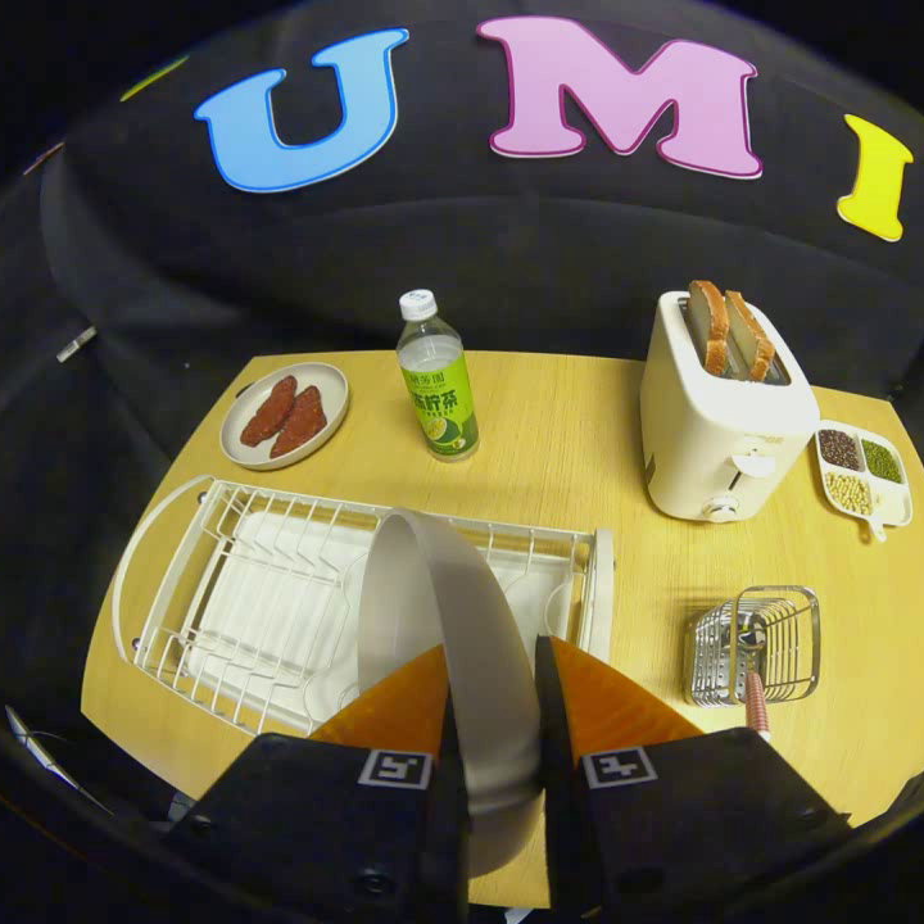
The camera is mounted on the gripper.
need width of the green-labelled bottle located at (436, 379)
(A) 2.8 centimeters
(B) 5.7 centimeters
(B)

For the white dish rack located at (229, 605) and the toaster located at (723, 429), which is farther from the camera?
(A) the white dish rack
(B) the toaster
(A)

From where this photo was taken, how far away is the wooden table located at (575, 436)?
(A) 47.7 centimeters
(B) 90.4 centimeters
(A)

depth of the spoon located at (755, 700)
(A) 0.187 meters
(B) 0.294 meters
(A)

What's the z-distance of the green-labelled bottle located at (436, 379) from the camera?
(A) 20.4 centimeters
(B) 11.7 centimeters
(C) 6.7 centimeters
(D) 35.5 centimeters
(D)

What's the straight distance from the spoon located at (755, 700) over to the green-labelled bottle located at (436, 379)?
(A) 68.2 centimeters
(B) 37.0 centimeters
(B)

